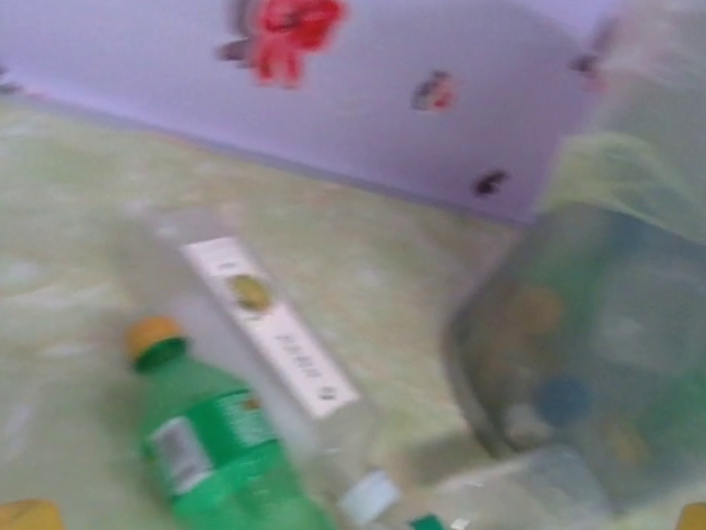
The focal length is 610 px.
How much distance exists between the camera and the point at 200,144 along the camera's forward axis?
536 millimetres

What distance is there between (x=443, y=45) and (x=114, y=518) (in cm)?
44.9

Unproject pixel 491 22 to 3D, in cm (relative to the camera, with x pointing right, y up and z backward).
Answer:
(12.0, 20.8, -53.9)

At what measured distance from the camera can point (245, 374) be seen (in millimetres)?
318

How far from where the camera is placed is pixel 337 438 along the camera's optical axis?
0.305 m

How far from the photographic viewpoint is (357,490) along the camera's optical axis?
1.016ft

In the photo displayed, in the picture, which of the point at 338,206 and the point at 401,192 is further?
the point at 401,192

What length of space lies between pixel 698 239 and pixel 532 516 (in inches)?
6.78

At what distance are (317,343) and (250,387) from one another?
0.052m

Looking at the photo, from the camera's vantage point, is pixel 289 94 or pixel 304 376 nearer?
pixel 304 376

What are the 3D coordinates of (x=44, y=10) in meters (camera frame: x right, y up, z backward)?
(-0.215, 0.177, -0.438)

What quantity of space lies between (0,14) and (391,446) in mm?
396

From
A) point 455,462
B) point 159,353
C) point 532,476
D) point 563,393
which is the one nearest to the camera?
point 159,353

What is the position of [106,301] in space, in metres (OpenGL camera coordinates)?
(-0.146, -0.022, -0.362)

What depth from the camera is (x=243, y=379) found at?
31.7cm

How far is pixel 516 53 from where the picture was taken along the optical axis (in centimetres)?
57.0

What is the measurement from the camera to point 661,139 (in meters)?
0.312

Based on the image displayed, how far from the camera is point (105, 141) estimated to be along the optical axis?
0.457 meters

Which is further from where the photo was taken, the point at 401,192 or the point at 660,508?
the point at 401,192

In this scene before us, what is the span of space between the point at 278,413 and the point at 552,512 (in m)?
0.167

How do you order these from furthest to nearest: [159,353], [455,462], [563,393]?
[455,462] → [563,393] → [159,353]

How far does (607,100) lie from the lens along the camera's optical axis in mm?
342

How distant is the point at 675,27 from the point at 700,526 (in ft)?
1.026
